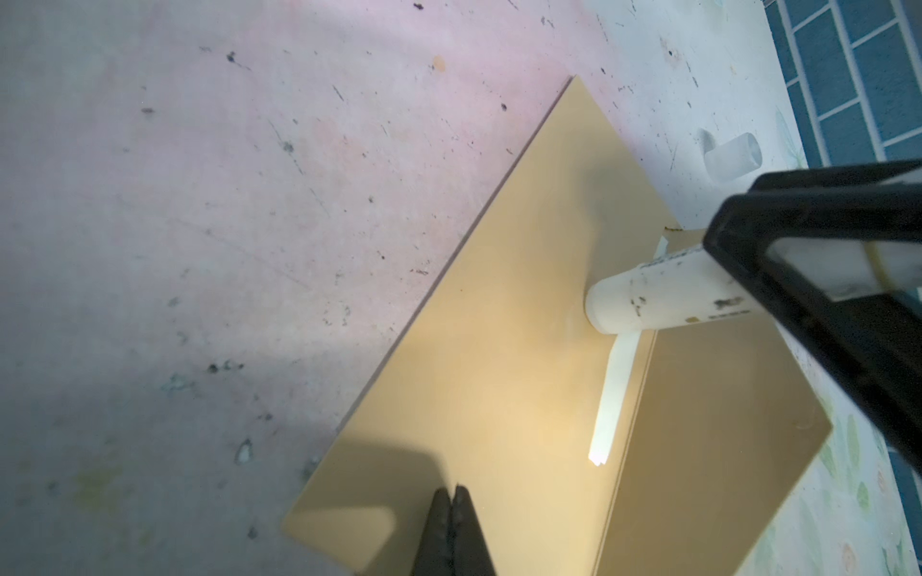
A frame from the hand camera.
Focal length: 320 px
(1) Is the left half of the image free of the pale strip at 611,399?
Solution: yes
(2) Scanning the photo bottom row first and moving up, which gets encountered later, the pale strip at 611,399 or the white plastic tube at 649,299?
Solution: the white plastic tube
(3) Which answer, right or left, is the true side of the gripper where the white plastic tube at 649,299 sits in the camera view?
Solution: right
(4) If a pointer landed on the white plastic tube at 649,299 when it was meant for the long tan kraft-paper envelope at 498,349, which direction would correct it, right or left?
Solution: left
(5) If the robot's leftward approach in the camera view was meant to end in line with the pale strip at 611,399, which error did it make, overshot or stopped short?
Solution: overshot
